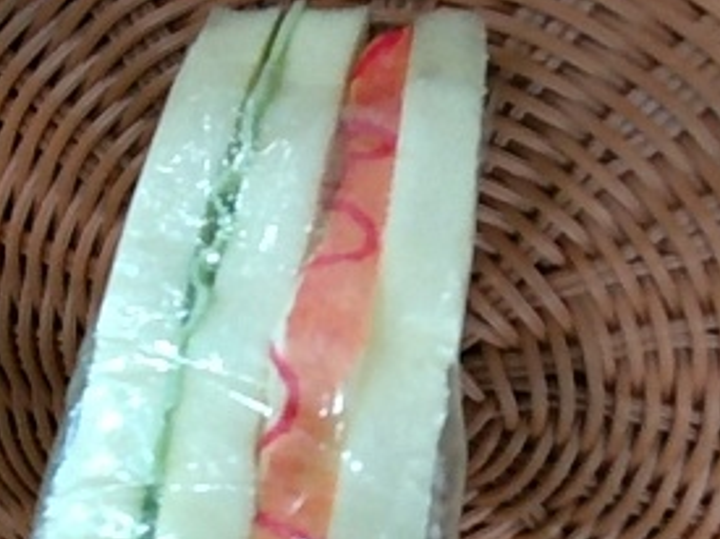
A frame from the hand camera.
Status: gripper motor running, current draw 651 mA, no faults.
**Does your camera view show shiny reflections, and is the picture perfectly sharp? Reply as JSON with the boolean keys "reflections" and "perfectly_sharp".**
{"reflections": true, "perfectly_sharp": false}

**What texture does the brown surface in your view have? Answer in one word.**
Woven

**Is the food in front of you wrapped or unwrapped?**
It is wrapped in clear plastic.

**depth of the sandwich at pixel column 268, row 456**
approximately 12.6 cm

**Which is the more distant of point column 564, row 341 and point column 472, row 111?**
point column 564, row 341

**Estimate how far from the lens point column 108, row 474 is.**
approximately 12.7 cm

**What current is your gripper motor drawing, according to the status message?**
My gripper motor is drawing 651 mA.

